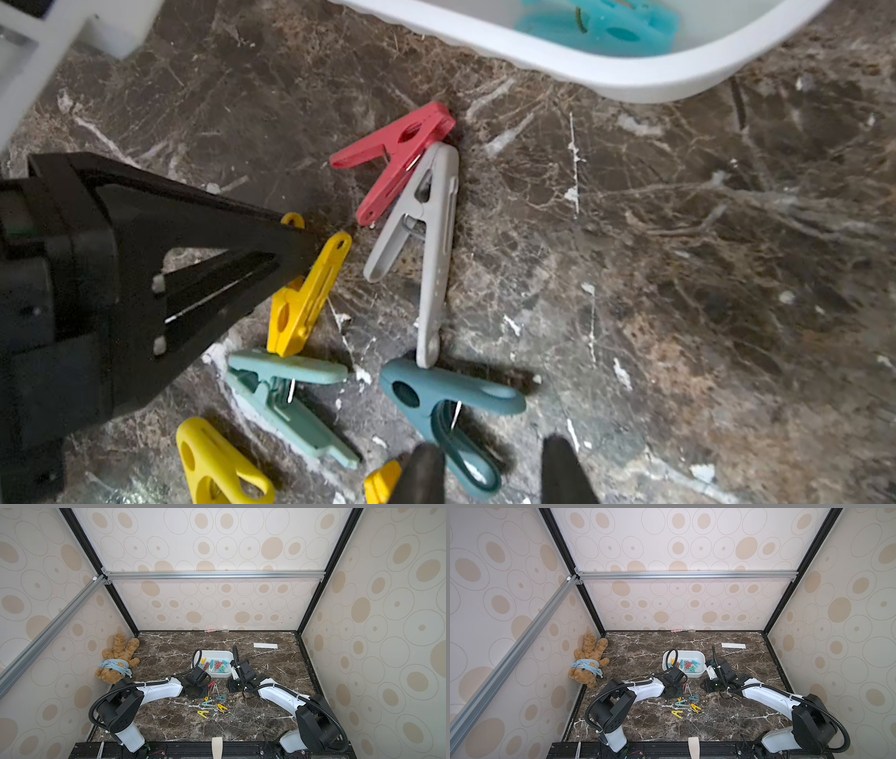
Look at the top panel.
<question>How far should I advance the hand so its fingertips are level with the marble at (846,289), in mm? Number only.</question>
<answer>56</answer>
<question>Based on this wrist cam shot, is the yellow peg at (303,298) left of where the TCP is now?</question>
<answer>yes</answer>
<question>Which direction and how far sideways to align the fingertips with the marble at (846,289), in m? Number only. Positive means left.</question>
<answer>-0.106</answer>
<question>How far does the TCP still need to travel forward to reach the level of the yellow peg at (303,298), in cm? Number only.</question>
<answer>9.8</answer>
